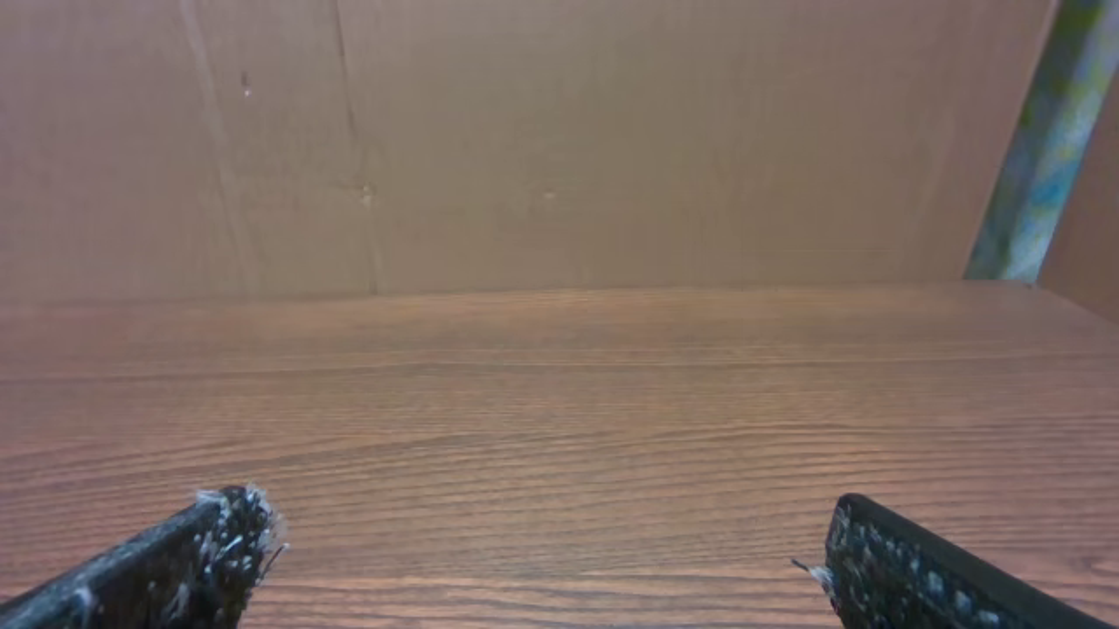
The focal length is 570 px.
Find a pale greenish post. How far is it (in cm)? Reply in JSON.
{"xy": [1049, 142], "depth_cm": 59.0}
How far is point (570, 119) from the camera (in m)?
0.569
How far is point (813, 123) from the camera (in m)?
0.574
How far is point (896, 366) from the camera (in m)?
0.482
